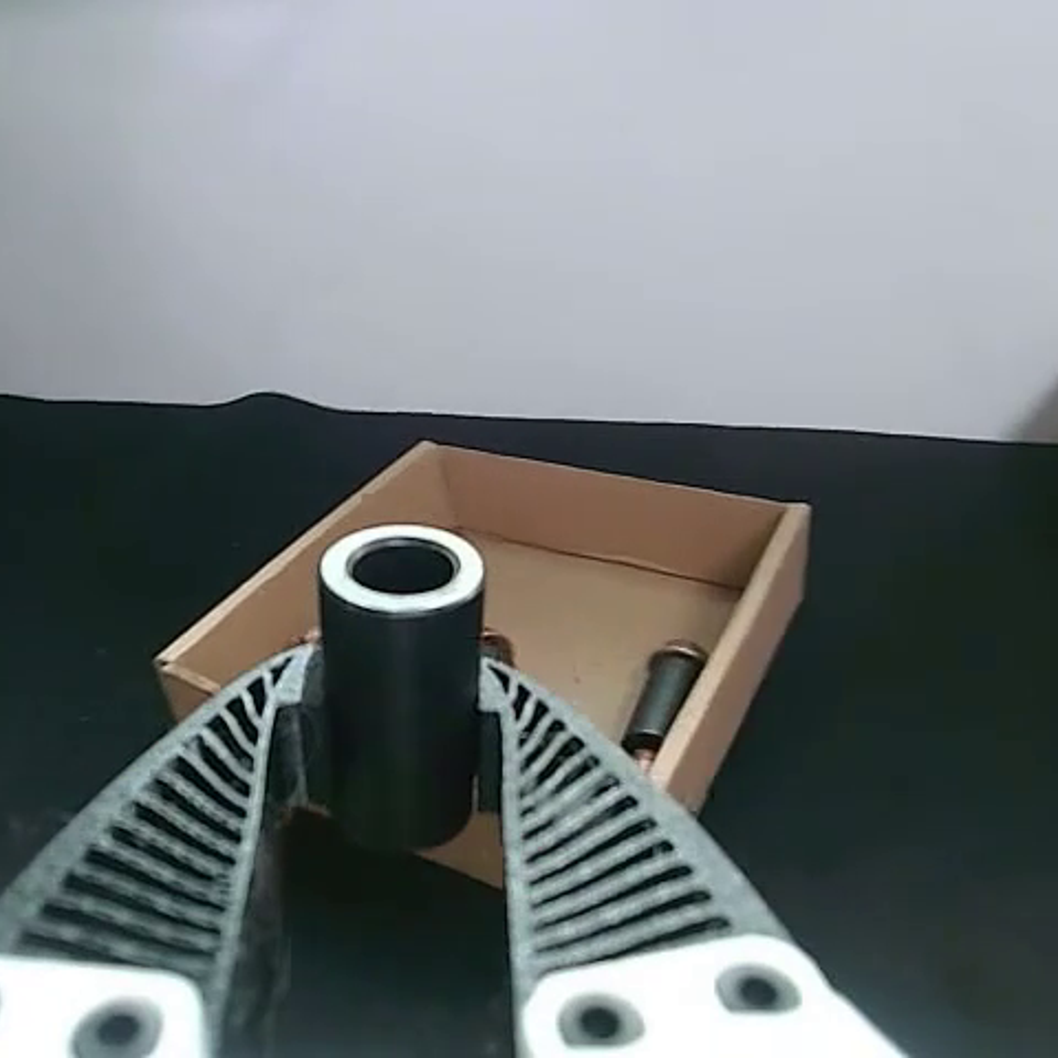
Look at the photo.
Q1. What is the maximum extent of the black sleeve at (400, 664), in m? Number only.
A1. 0.041

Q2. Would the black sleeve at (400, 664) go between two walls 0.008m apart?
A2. no

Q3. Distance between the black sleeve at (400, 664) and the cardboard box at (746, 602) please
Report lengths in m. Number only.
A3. 0.209

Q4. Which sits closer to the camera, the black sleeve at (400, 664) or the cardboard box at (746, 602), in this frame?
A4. black sleeve

